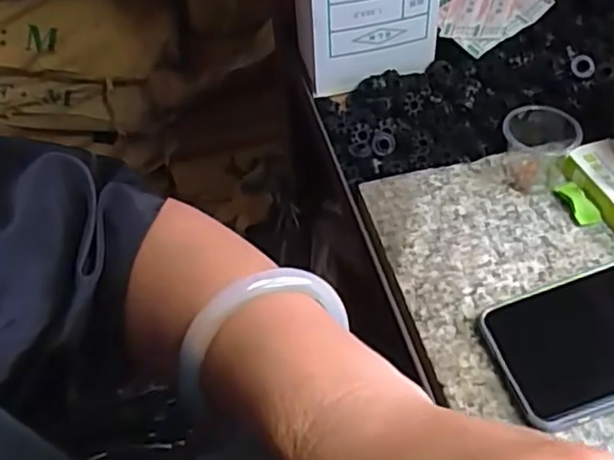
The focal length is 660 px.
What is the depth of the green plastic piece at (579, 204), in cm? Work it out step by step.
Opposite edges: (562, 183), (594, 225)
Actual size ≈ 3.6 cm
Apparent size = √((594 − 562)² + (225 − 183)²) = 53 px
Distance = focal length × actual size / apparent size = 660 × 3.6 / 53 = 44.8 cm
